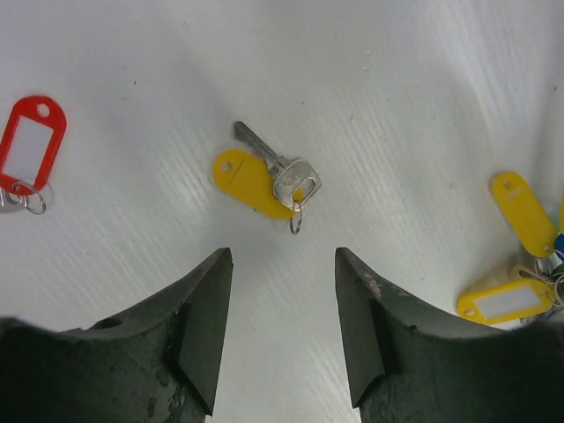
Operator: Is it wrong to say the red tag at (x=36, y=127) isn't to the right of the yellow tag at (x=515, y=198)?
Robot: no
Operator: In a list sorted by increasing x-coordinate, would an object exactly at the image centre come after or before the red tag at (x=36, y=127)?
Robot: after
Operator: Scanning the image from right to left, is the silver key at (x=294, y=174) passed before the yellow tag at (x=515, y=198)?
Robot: no
